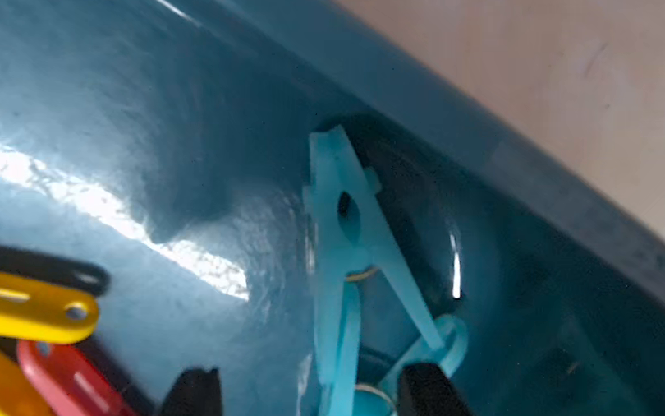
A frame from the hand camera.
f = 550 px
From where the picture was taken, the surface at (10, 39) is about 10 centimetres away.
Measured from the camera, the surface at (596, 415) is 11 centimetres away.
The difference in camera distance, the surface at (458, 265) minus the surface at (164, 158), is 2 centimetres.
As the crow flies, the surface at (236, 96) to the surface at (164, 158) is 2 centimetres.
